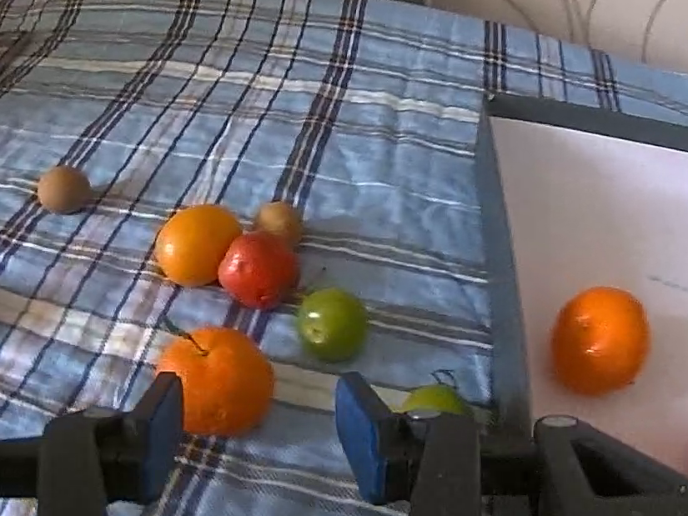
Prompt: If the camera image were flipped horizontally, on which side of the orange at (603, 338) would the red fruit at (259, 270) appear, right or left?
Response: right

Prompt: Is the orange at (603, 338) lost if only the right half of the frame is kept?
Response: no

